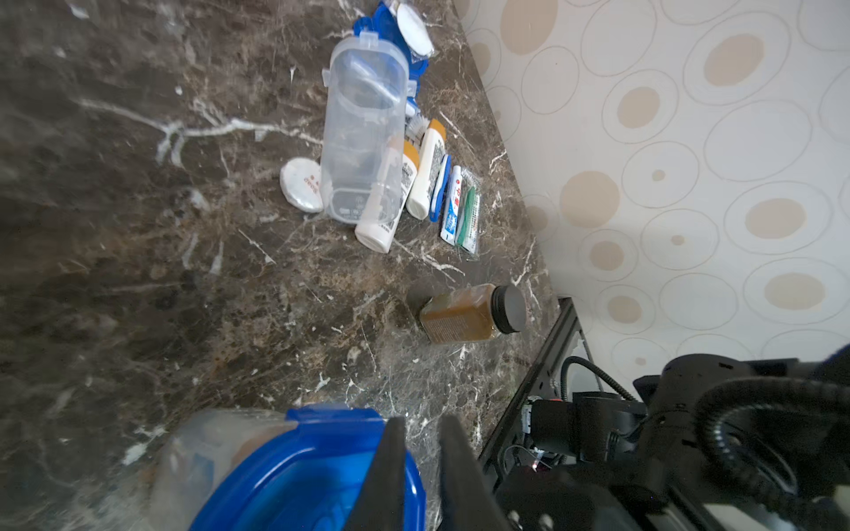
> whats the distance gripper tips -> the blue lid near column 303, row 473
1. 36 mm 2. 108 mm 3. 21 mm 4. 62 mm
1
